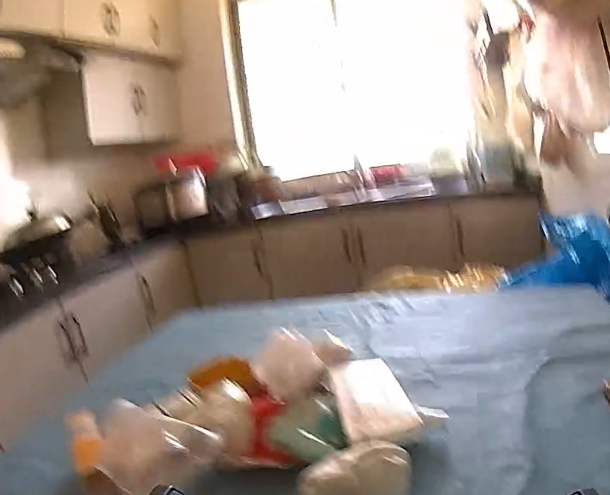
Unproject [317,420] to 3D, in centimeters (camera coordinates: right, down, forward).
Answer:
(0.8, 12.6, 31.3)

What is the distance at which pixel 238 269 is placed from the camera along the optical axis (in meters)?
1.871

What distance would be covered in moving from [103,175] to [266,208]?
921 mm

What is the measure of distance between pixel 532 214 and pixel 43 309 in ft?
5.344

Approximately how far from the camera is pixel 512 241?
152.8 cm

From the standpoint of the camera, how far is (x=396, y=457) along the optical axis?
0.785ft

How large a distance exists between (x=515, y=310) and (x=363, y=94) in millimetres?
1851

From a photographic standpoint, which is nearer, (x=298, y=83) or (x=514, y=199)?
(x=514, y=199)

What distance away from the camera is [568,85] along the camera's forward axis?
2.390 ft

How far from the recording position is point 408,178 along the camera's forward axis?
211.9 centimetres

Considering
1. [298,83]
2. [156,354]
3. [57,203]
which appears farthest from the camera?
[298,83]

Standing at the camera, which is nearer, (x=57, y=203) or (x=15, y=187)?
(x=15, y=187)

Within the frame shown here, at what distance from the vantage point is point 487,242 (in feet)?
5.107

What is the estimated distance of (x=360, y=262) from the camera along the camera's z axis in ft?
5.623

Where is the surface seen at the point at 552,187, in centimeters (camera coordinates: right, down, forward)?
(77.6, -23.2, 130.6)

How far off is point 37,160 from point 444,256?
178.5 cm

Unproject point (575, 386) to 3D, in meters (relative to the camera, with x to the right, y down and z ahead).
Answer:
(0.244, 0.117, 0.342)

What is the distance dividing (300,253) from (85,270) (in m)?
0.818

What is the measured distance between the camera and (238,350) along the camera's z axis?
1.911 ft

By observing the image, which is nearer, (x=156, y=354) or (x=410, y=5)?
(x=156, y=354)

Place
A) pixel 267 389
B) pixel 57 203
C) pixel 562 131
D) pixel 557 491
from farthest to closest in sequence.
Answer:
pixel 57 203
pixel 562 131
pixel 267 389
pixel 557 491

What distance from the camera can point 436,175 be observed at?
210.2cm

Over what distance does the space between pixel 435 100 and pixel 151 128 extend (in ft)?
4.519
